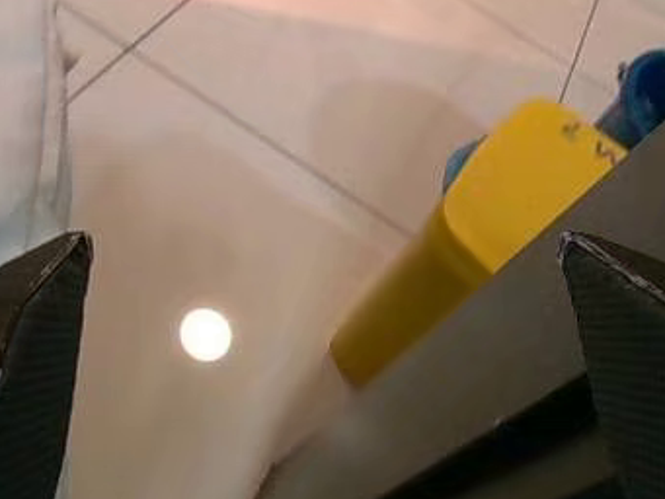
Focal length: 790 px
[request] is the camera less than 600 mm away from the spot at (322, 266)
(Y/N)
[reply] N
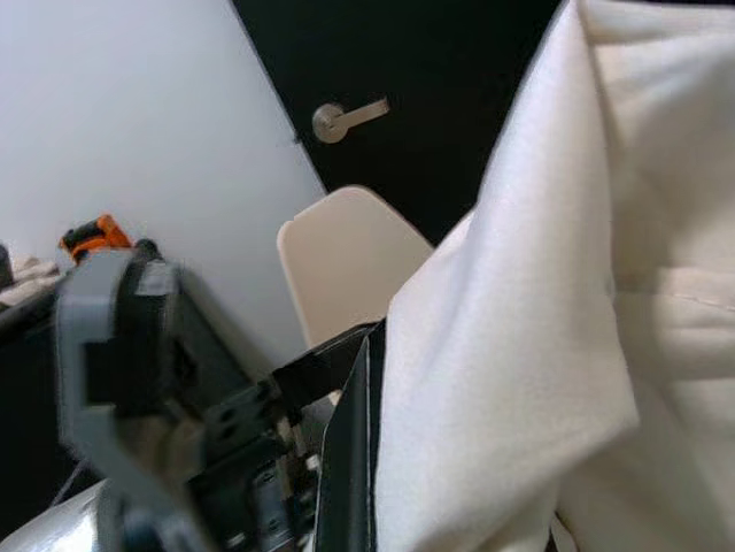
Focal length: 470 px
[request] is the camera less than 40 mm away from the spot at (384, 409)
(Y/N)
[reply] N
